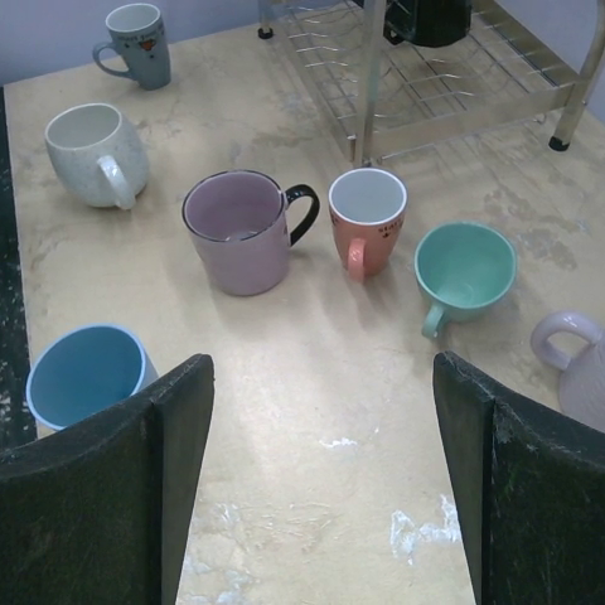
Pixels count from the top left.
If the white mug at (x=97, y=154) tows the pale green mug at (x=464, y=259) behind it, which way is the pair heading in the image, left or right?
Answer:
left
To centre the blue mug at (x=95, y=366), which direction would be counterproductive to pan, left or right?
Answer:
right
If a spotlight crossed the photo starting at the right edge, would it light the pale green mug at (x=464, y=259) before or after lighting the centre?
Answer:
before
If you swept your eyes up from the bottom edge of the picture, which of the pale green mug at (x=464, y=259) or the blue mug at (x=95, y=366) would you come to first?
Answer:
the blue mug
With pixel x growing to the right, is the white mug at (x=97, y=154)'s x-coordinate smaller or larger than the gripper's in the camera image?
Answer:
smaller
